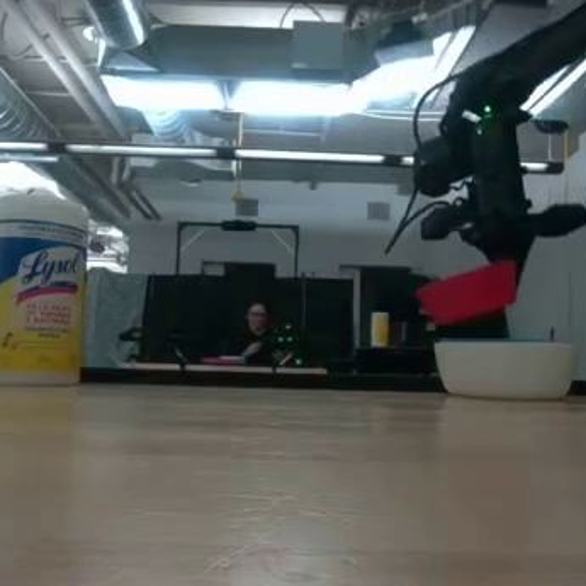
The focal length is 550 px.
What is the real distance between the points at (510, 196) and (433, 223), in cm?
9.6
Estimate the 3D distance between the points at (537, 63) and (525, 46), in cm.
2.9
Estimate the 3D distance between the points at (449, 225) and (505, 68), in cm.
19.8
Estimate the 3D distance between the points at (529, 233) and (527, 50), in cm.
20.9
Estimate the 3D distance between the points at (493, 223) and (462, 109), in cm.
14.7
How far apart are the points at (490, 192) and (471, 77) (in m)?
0.142
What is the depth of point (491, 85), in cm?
65.0
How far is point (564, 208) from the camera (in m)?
0.638
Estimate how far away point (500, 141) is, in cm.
64.7
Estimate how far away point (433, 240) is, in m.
0.677
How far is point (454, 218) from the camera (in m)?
0.625
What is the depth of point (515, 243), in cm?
64.5
